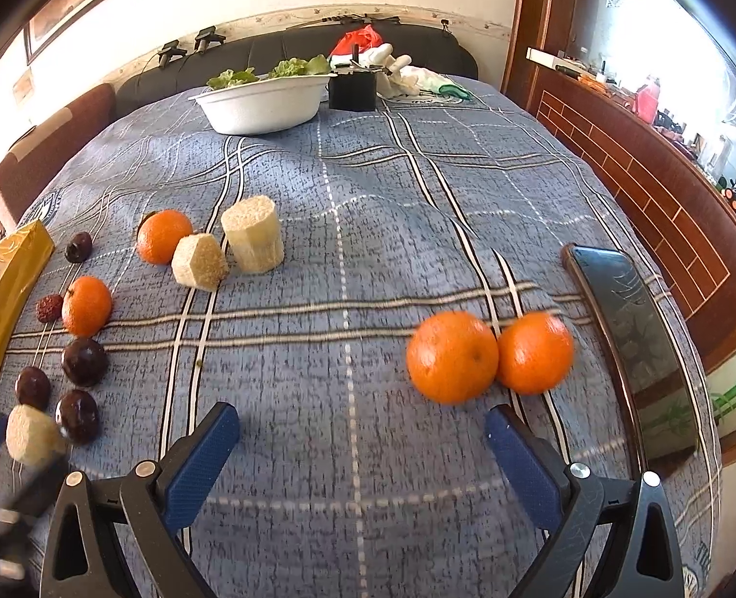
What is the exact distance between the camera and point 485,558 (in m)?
0.07

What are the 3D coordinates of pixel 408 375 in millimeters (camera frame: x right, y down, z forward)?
(17, 31, 120)

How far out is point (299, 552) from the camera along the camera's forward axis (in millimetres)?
74

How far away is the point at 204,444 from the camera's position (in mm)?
75

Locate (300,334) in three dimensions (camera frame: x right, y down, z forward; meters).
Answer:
(-0.030, 0.016, 0.132)

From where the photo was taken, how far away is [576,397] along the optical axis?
10.7 centimetres

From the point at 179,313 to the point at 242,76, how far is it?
0.26 meters

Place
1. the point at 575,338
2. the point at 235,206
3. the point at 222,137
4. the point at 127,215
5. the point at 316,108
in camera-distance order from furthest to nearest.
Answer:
the point at 316,108 > the point at 222,137 > the point at 127,215 > the point at 235,206 > the point at 575,338

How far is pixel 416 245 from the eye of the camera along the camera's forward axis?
0.500 ft

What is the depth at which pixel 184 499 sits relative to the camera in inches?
2.21

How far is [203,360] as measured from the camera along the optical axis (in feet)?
0.40

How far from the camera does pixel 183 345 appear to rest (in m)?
0.12

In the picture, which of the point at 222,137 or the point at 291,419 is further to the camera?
the point at 222,137

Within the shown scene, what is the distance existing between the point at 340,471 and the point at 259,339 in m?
0.07

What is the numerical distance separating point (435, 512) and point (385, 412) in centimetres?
4.4

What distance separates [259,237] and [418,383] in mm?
98

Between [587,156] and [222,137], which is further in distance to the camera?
[587,156]

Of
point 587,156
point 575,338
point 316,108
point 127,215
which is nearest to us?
point 575,338

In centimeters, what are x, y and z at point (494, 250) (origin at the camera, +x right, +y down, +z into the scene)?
(6.8, -2.6, 14.8)

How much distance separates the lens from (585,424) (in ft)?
0.33

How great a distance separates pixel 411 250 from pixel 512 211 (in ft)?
0.30

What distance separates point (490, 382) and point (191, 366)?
13.0 cm

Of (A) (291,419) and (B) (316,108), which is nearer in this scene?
(A) (291,419)
